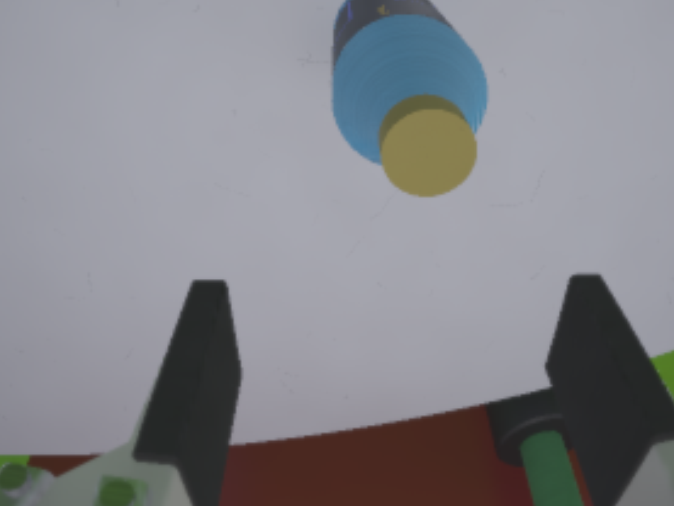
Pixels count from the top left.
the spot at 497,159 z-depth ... 33.9 centimetres
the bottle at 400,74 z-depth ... 17.7 centimetres
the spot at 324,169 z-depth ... 34.4 centimetres
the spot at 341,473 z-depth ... 65.5 centimetres
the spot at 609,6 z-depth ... 27.7 centimetres
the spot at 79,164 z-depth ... 34.0 centimetres
